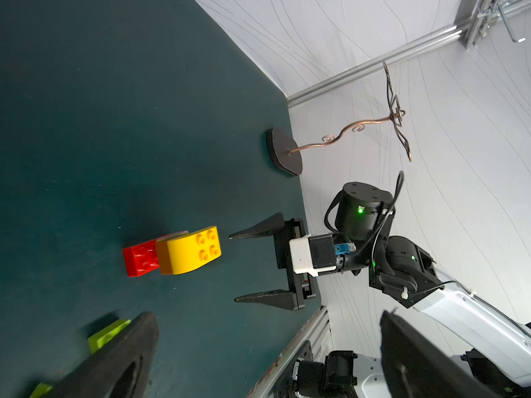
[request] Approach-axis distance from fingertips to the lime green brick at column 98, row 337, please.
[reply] 74 mm from the fingertips.
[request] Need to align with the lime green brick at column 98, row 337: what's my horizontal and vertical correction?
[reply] 161 mm to the left and 120 mm down to line up with the lime green brick at column 98, row 337.
